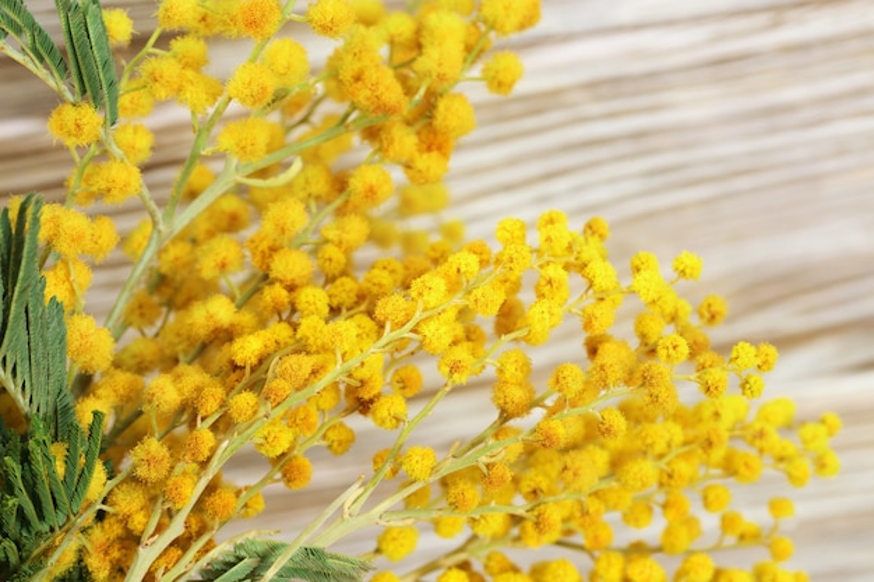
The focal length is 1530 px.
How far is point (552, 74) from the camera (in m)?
0.346
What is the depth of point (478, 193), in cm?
34.5
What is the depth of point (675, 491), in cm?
28.9
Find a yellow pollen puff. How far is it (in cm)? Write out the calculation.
Location: (249, 138)
Endpoints: (218, 143), (281, 134)
Size in the image = √((281 − 218)² + (143 − 134)²) = 64 px
Actual size ≈ 1.1 cm
Distance = focal length × actual size / size in the image = 1530 × 1.1 / 64 = 26.3 cm
